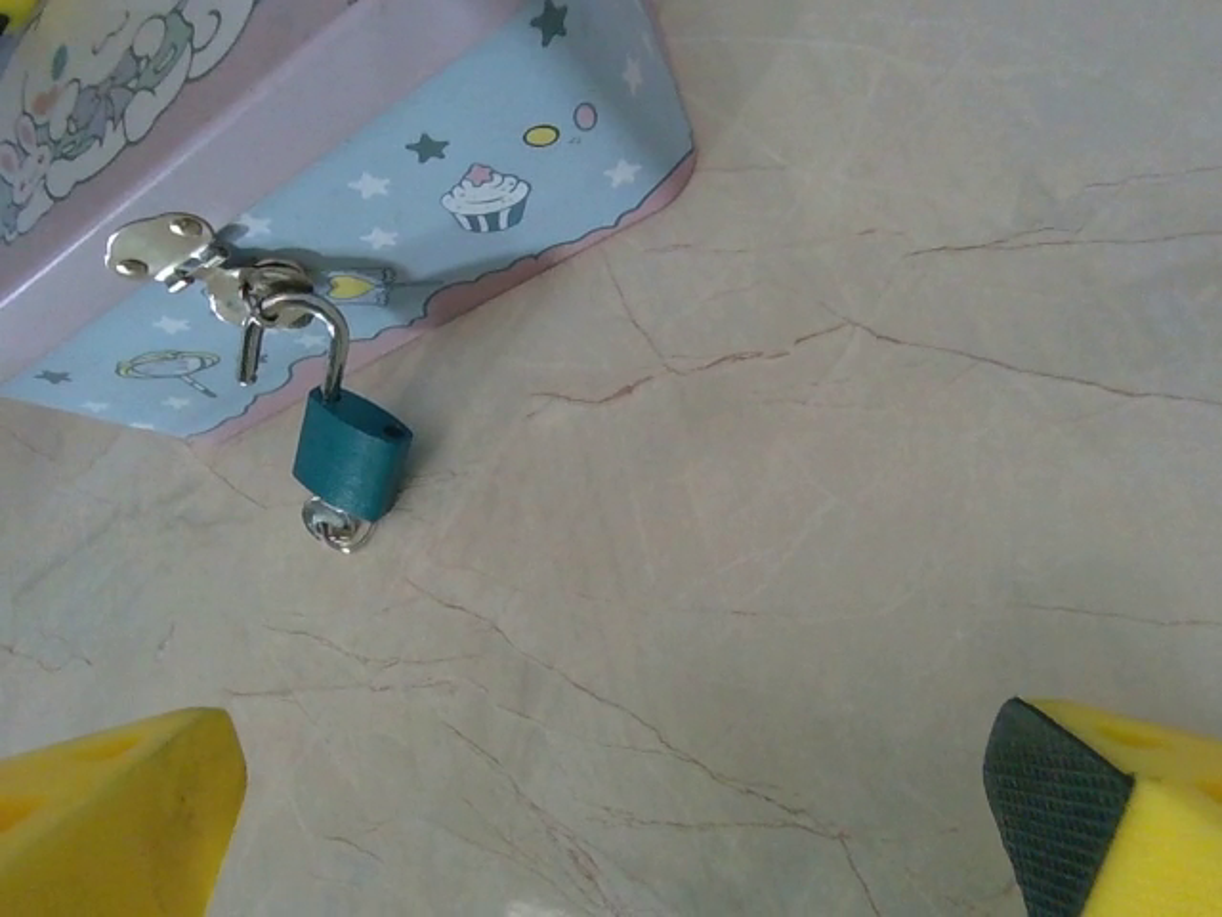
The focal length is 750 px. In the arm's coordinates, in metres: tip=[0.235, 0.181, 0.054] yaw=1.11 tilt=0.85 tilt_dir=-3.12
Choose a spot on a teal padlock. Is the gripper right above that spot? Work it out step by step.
Teal padlock: at (354, 444)
Where the gripper would land: (736, 720)
Error right in the image ≈ -0.078 m
Error up in the image ≈ 0.057 m
Image right, in the arm's axes = (cos(yaw), sin(yaw)) = (cos(1.11), sin(1.11)) = (0.445, 0.896)
Image up, in the arm's axes = (-sin(yaw), cos(yaw)) = (-0.896, 0.445)
Move = error right × image right + error up × image up = -0.078 × (0.445, 0.896) + 0.057 × (-0.896, 0.445) = (-0.086, -0.045) m
Target = tip + move = (0.235, 0.181) + (-0.086, -0.045) = (0.149, 0.136) m
Length of the move = √((-0.086)² + (-0.045)²) = 0.097 m
Lined up (within 0.02 m)? 0.097 ≥ 0.02, so no
